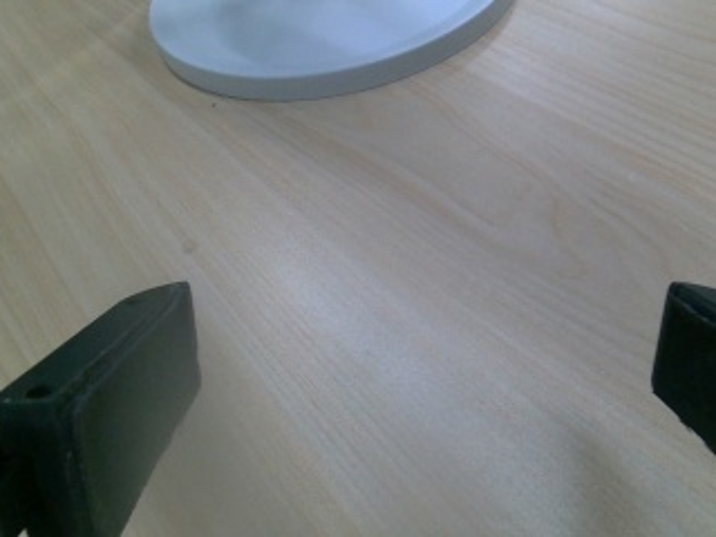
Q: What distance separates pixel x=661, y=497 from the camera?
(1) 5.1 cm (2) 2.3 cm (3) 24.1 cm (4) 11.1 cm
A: 4
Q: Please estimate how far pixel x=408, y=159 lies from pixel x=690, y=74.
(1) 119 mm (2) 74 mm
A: 1
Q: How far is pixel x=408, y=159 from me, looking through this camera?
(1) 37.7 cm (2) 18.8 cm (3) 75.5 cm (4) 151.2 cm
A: 2
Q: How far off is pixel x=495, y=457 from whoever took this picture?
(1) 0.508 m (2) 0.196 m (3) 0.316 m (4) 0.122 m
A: 4
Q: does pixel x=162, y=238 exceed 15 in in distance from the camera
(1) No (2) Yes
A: 1
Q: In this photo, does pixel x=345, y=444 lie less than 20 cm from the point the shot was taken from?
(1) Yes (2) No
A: 1
